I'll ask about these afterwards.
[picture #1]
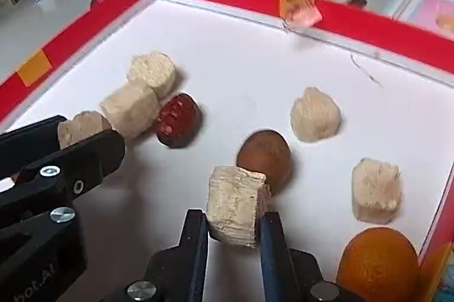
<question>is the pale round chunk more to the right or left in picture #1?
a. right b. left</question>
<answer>a.</answer>
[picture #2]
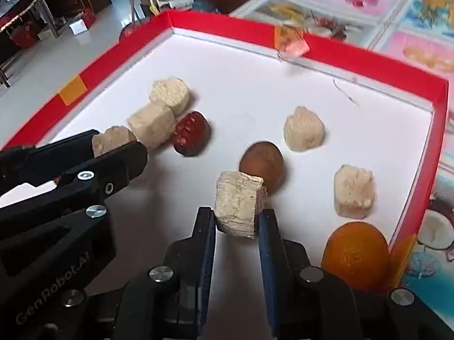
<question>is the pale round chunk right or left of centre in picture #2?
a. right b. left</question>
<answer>a.</answer>
